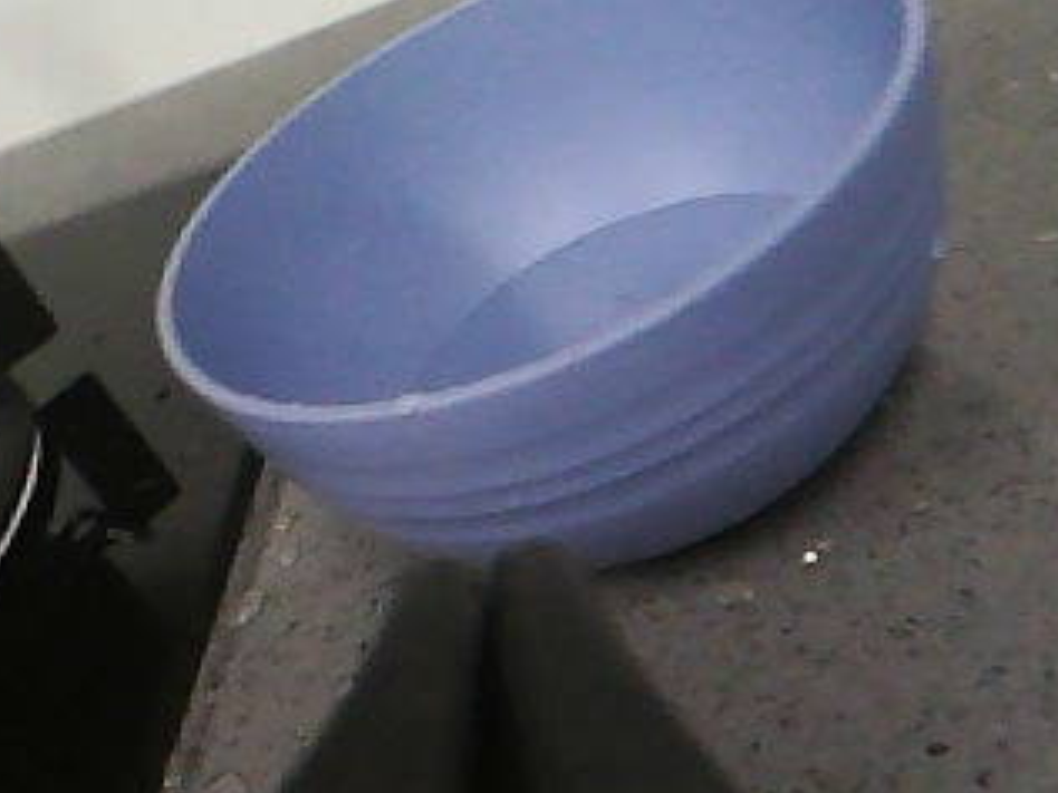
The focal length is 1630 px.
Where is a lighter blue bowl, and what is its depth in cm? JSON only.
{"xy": [574, 272], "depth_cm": 36.3}
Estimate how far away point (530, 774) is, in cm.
8.5
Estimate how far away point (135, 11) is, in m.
0.622
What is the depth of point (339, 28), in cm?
60.3
